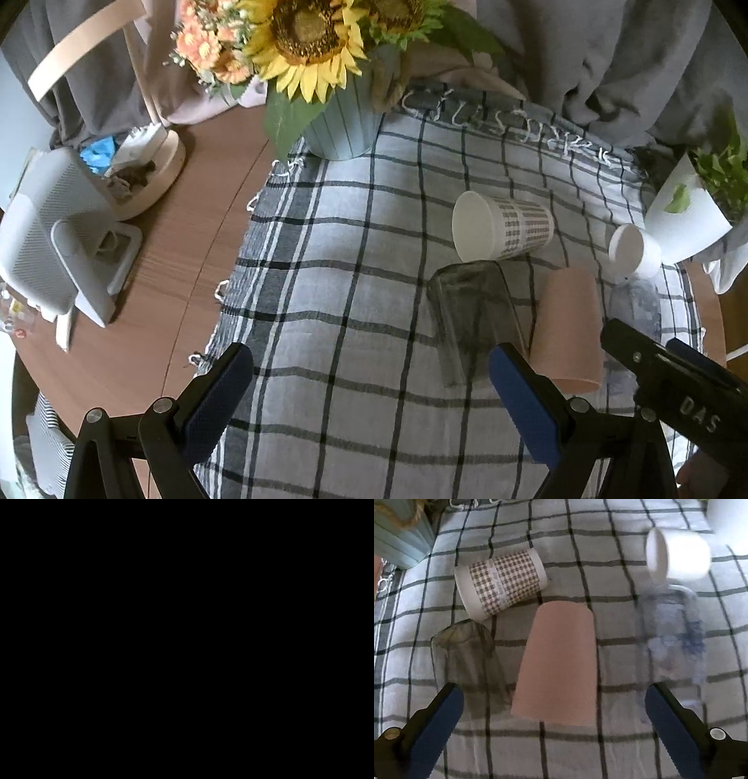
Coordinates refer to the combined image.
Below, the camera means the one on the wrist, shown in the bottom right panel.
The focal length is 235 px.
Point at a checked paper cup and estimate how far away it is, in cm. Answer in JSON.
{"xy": [500, 582], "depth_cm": 23.7}
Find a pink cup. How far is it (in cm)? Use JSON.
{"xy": [556, 661], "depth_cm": 18.8}
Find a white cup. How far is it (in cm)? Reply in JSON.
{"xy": [679, 553], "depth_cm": 21.0}
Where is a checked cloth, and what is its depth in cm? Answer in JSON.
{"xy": [550, 775], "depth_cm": 20.0}
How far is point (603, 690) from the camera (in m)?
0.228
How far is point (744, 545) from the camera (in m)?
0.249
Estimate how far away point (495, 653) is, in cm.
25.3
